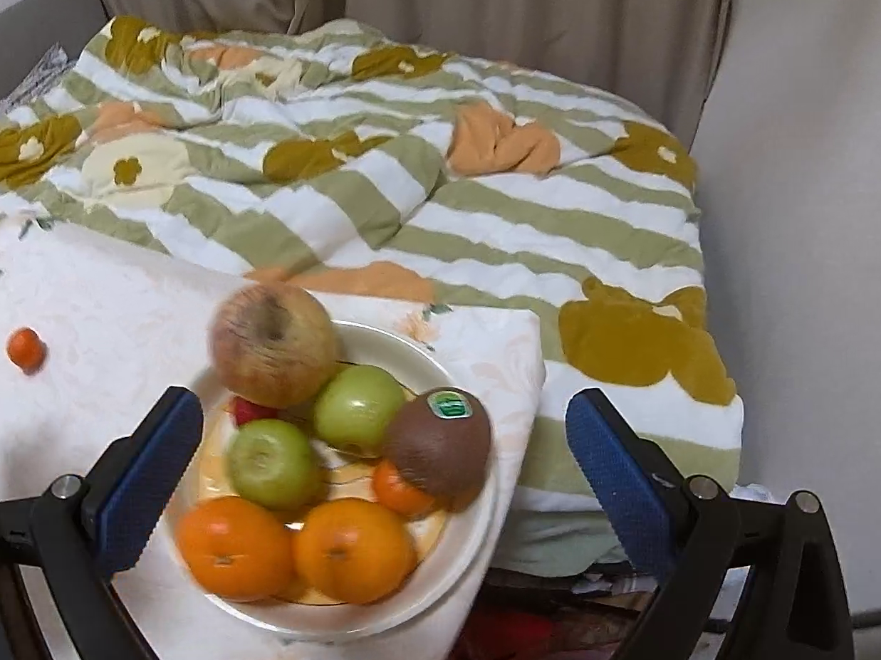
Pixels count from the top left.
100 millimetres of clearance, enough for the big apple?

yep

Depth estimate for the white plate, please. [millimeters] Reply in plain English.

Approximately 178 millimetres.

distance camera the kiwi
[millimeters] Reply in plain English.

It's 190 millimetres away.

